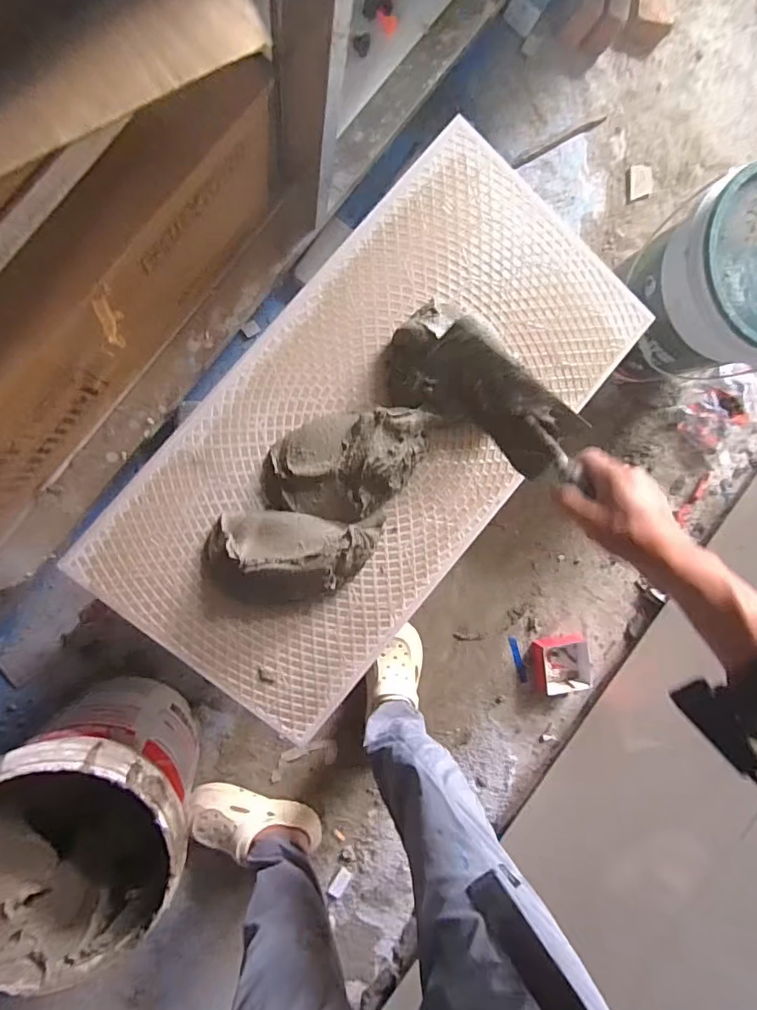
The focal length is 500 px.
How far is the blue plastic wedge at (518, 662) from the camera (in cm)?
120.5
